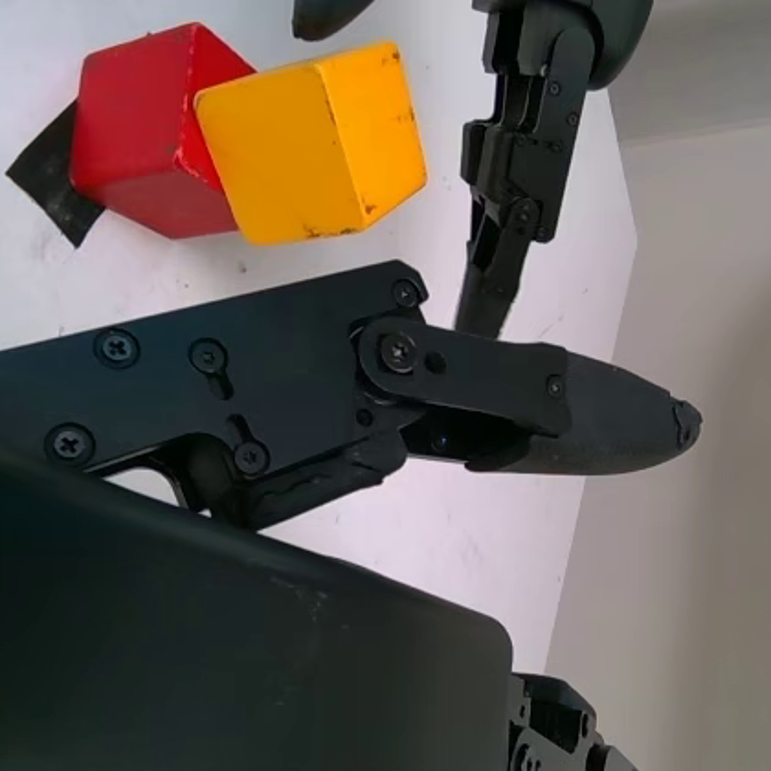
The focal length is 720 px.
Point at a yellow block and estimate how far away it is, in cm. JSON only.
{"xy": [316, 151], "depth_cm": 20.8}
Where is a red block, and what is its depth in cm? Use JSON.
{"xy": [140, 160], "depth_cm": 21.8}
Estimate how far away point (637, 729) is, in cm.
65.0
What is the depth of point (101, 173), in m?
0.227
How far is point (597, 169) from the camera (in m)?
0.843
